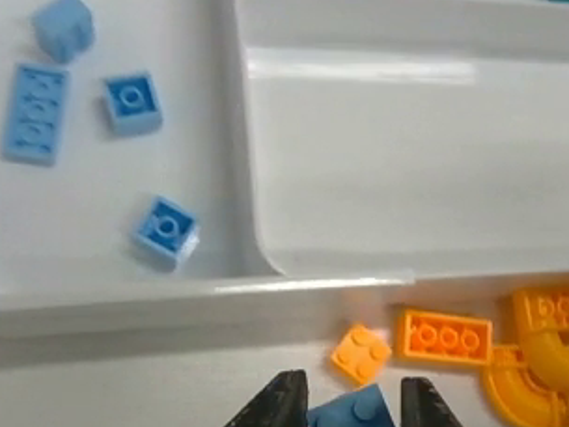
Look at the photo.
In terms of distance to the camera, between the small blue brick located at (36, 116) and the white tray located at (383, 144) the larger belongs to the white tray.
